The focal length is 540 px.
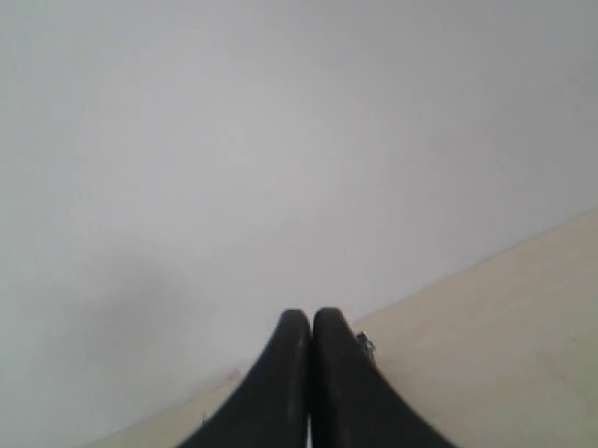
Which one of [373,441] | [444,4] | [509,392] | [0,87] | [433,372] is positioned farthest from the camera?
[0,87]

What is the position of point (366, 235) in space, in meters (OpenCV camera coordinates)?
(0.085, 0.015, 0.685)

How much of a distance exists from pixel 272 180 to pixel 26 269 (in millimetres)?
335

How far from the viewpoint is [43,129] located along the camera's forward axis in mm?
653

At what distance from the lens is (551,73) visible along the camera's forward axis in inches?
24.35

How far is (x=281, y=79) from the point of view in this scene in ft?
2.059

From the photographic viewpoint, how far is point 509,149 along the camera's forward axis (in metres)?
0.647

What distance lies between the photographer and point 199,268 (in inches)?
27.70

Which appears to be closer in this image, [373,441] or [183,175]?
[373,441]

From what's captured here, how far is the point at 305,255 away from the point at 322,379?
1.980ft

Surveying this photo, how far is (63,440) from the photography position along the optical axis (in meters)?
0.790

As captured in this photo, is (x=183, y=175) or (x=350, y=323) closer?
(x=183, y=175)

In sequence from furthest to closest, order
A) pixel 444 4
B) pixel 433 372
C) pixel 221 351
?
pixel 221 351 > pixel 444 4 > pixel 433 372

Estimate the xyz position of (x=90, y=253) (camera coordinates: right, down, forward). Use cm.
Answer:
(-26.3, 3.6, 70.0)

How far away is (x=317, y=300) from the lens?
714mm

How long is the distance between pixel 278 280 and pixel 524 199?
12.76 inches

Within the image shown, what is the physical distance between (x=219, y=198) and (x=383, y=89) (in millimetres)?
238

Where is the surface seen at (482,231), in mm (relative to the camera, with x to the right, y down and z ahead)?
(230, 9, 680)

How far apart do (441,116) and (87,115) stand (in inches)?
16.50

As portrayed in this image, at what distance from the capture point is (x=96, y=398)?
0.766 metres

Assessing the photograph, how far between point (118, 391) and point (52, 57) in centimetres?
44.1

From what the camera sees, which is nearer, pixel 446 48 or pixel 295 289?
pixel 446 48

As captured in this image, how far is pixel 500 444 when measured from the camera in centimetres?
42.4
